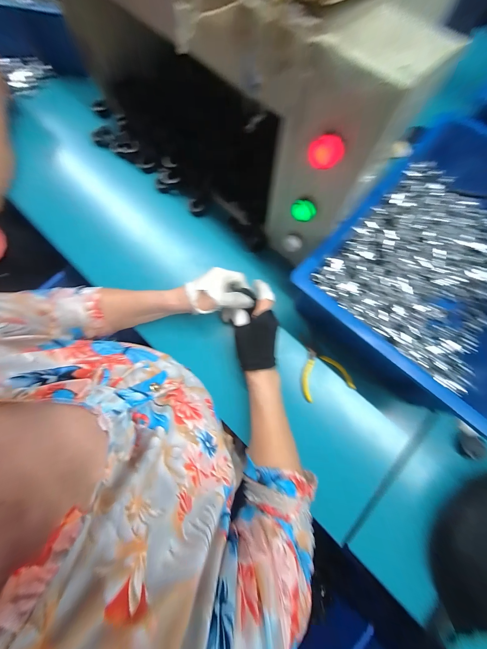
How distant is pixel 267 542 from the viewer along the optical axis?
219mm

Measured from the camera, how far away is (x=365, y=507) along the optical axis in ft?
1.091

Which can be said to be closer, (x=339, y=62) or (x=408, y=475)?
(x=339, y=62)

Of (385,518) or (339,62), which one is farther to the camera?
(385,518)

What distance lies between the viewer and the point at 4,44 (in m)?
0.515

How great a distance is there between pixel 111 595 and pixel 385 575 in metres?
0.392

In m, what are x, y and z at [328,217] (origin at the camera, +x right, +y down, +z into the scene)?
(0.118, -0.148, 0.297)

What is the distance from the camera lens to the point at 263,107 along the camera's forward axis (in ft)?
0.783

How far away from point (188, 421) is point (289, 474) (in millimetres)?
148

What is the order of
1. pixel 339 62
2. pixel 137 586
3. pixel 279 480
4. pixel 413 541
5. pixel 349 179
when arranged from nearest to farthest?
pixel 137 586
pixel 339 62
pixel 349 179
pixel 279 480
pixel 413 541

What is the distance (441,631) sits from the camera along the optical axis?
0.283 metres

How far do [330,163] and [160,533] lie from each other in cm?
35.3

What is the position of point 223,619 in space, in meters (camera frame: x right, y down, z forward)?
(-0.013, 0.193, 0.141)

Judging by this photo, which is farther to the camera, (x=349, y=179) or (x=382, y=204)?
(x=382, y=204)

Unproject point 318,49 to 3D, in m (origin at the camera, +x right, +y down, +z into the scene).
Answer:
(0.060, -0.220, 0.172)

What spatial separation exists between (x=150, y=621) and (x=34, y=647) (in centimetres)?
5.1

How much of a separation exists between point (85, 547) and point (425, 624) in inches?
18.41

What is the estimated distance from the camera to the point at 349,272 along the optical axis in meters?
0.350

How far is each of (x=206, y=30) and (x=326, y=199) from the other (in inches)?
8.33

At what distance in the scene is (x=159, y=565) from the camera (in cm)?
14.1

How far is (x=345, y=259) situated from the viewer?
35.4 centimetres

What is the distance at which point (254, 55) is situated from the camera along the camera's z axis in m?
0.213

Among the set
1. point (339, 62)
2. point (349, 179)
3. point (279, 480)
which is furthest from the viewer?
point (279, 480)
